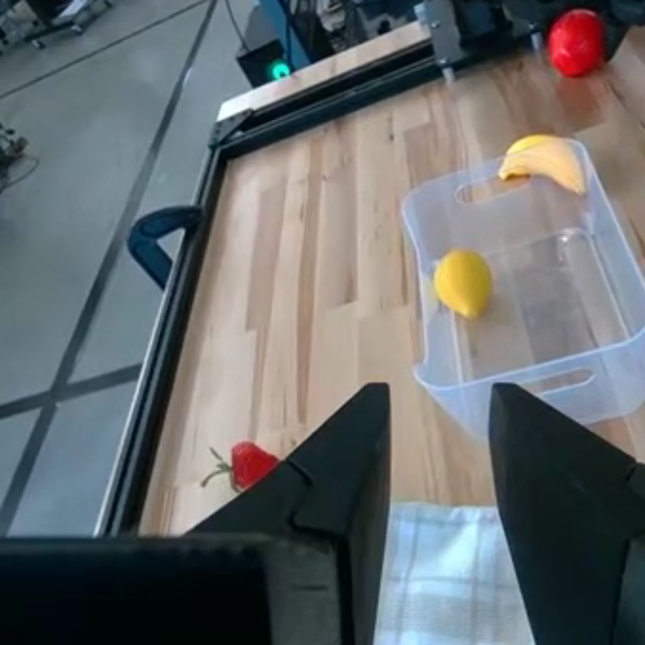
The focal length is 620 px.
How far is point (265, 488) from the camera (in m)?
0.07
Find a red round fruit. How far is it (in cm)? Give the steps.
Position in the image: (577, 40)
Endpoints: (577, 10), (577, 77)
Size in pixels = 77 − 10 = 67 px
Real size ≈ 6.5 cm
Depth = focal length × real size ÷ size in pixels = 620 × 6.5 ÷ 67 = 60.1 cm
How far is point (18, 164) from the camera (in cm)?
423.7
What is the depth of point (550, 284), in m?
0.48
